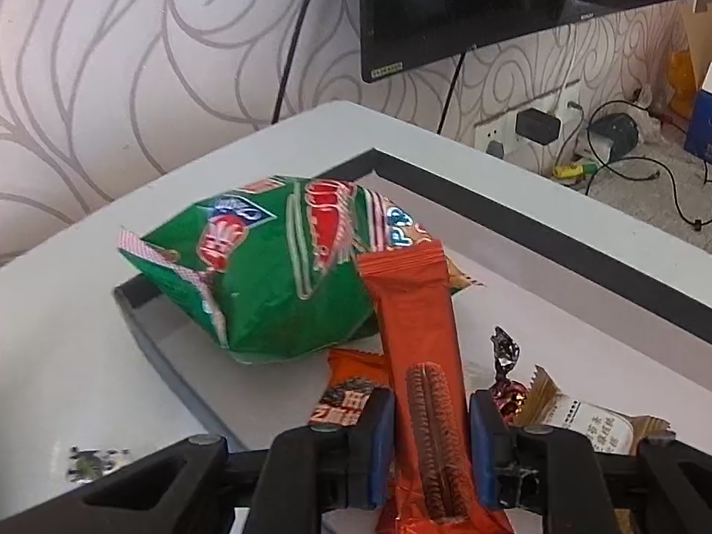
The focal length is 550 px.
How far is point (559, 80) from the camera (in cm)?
100.2
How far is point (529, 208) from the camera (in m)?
0.354
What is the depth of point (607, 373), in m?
0.247
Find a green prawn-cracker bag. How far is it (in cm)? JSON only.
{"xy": [255, 262], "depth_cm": 18.4}
